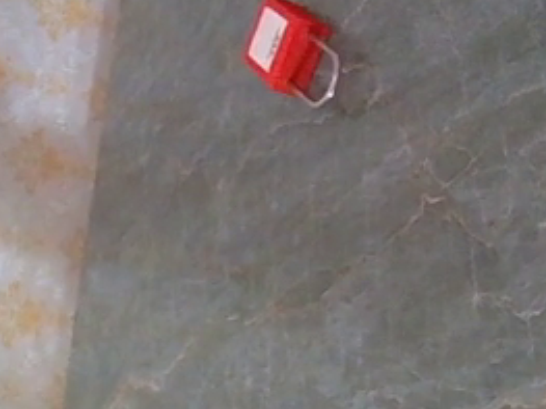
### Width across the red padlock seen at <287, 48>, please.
Maybe 4.1 centimeters.

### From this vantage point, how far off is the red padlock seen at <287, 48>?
The depth is 40.2 centimeters.

